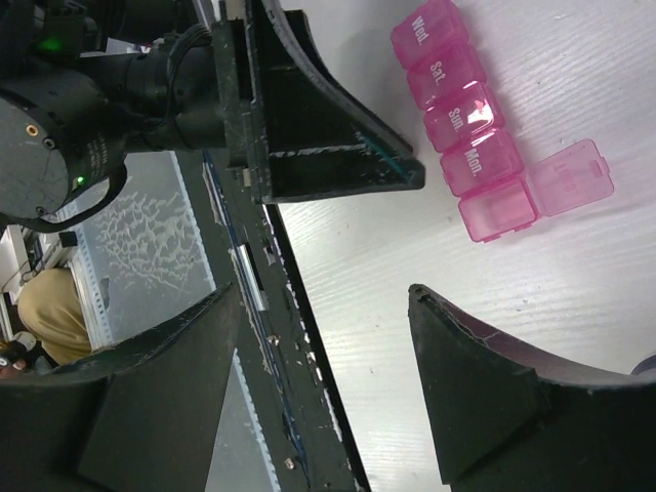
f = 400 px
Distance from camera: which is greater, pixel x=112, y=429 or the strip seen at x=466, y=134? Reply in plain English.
When pixel x=112, y=429 and the strip seen at x=466, y=134 are compared by camera distance, the farther is the strip seen at x=466, y=134.
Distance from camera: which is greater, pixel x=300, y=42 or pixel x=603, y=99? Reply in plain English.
When pixel x=300, y=42 and pixel x=603, y=99 are compared by camera distance, the farther is pixel x=300, y=42.
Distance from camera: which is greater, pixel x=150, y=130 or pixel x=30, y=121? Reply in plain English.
When pixel x=150, y=130 and pixel x=30, y=121 are compared by camera distance, the farther is pixel x=150, y=130.
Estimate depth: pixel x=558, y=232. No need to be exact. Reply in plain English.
Pixel x=558, y=232 appears at a camera distance of 221 mm.
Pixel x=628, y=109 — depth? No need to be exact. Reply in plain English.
Pixel x=628, y=109 has a depth from the camera of 193 mm.
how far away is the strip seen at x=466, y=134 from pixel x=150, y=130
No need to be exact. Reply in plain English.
In the real scene, pixel x=150, y=130 and the strip seen at x=466, y=134 are separated by 174 mm, point to point.
